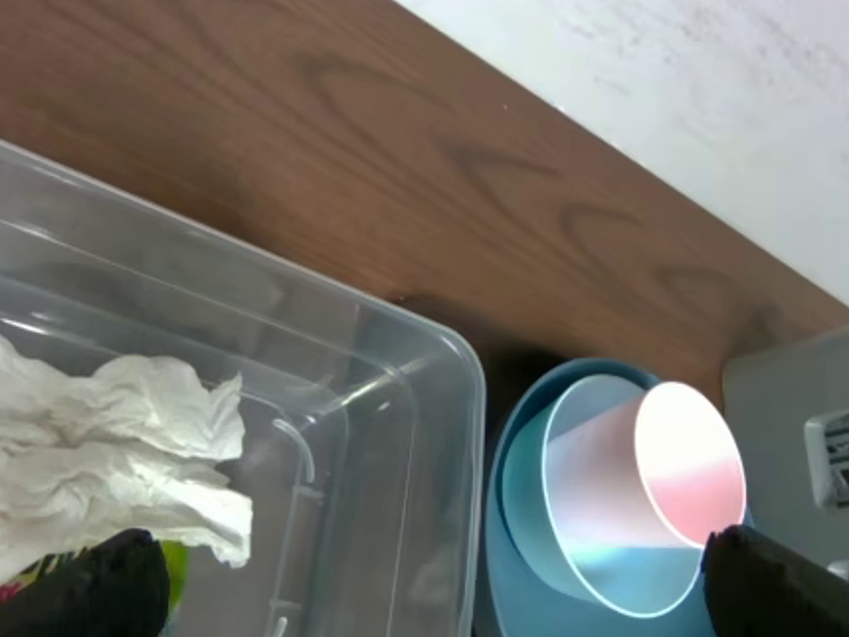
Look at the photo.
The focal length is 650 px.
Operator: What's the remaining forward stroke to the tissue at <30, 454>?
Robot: approximately 9.5 centimetres
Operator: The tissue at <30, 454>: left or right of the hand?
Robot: left
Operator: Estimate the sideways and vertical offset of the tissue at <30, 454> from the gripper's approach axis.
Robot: left by 12.8 centimetres, then down by 5.1 centimetres
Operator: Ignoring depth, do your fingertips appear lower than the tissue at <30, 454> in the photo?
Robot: yes
